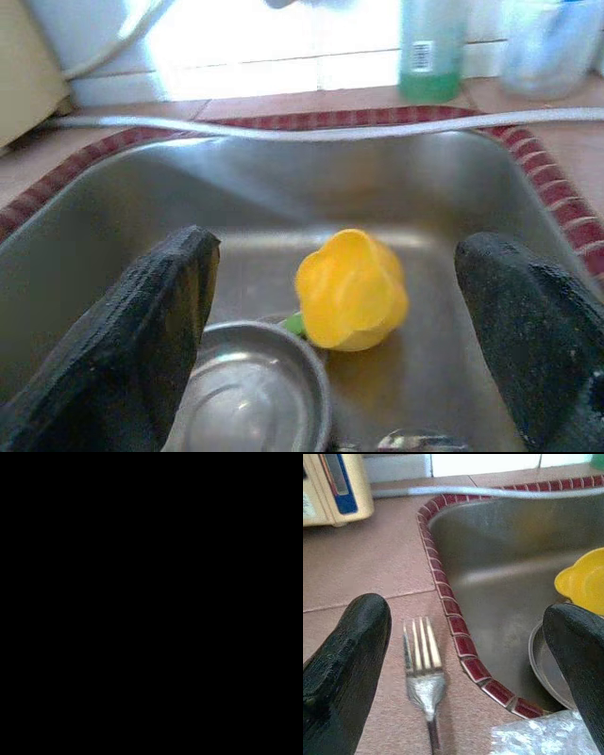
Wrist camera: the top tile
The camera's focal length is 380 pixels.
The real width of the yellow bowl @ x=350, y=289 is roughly 99 millimeters.
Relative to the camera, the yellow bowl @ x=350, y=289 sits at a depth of 322 millimeters.
